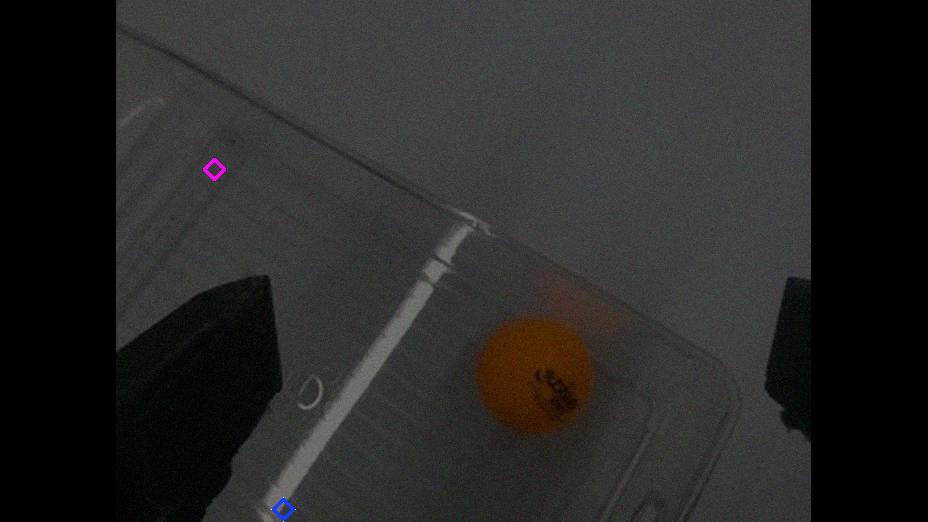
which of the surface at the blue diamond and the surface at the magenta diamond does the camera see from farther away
the surface at the magenta diamond
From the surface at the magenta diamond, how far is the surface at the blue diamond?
168 mm
